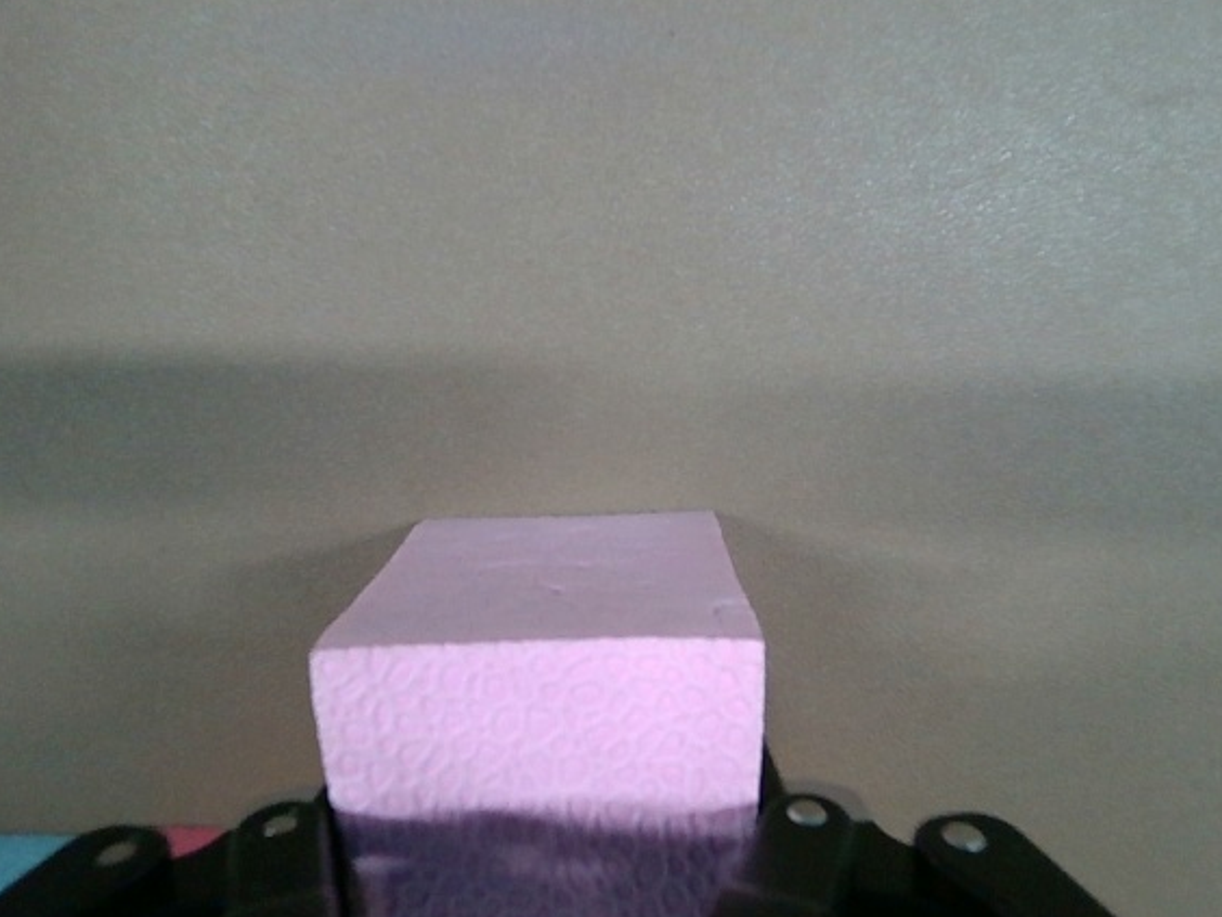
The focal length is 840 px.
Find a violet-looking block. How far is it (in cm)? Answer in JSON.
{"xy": [538, 692], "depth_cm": 10.9}
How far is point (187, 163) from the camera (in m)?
0.16
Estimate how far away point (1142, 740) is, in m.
0.18
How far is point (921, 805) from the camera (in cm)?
18.0
